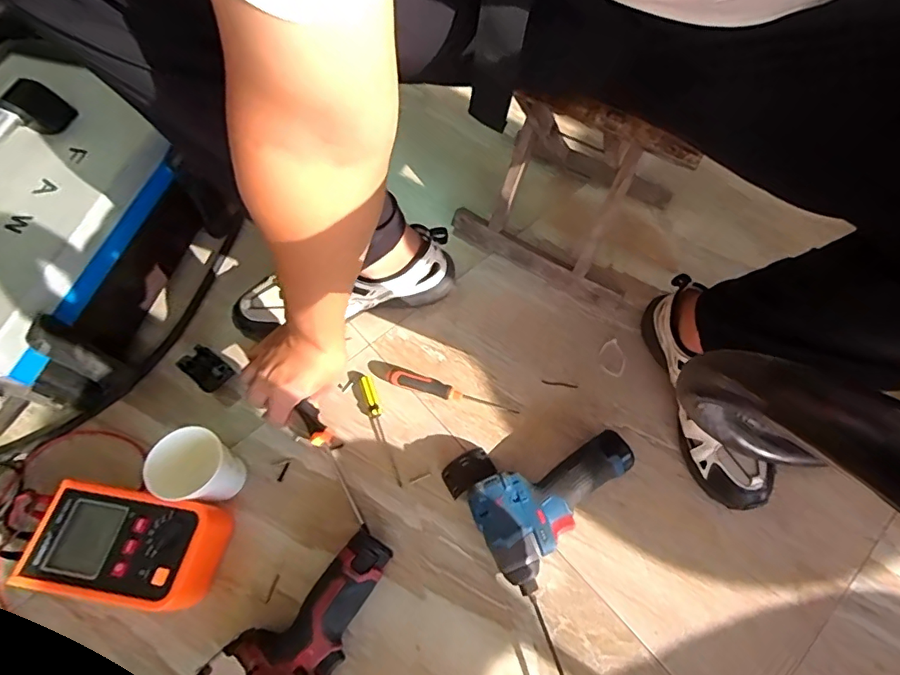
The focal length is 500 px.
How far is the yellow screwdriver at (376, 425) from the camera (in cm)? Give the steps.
Opposite edges: (366, 374), (398, 485)
Physical size parallel to the image plane: about 14.1 cm
Apparent size = sqrt((398 - 366)^2 + (485 - 374)^2) = 116 px
Distance from the camera = focal length * physical size / apparent size = 500 * 14.1 / 116 = 60.8 cm
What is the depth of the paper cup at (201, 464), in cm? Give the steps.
Opposite edges: (141, 469), (247, 469)
Physical size parallel to the image plane: about 11.3 cm
Apparent size = 247 - 141 = 106 px
Distance from the camera = focal length * physical size / apparent size = 500 * 11.3 / 106 = 53.3 cm
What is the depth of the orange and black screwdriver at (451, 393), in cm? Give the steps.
Opposite edges: (388, 369), (519, 413)
Physical size parallel to the image plane: about 17.3 cm
Apparent size = sqrt((519 - 388)^2 + (413 - 369)^2) = 138 px
Distance from the camera = focal length * physical size / apparent size = 500 * 17.3 / 138 = 62.7 cm
